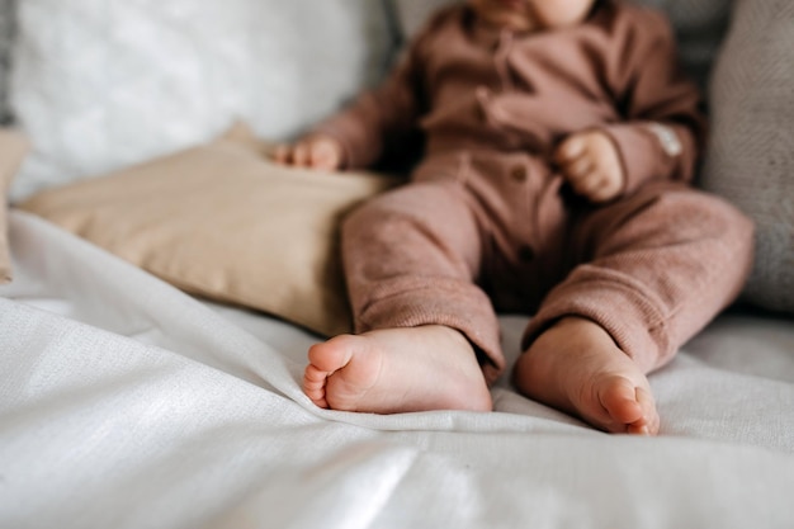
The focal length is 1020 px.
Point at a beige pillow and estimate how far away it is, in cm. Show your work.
Pixel: (223, 226)
Endpoints: (23, 203), (335, 249)
Apparent size = sqrt((335 - 23)^2 + (249 - 203)^2) = 315 px
True size ≈ 24.0 cm
Distance = focal length * true size / apparent size = 1020 * 24.0 / 315 = 77.7 cm
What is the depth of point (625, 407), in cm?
58.5
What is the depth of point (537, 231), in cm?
81.2
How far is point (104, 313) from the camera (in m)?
0.689
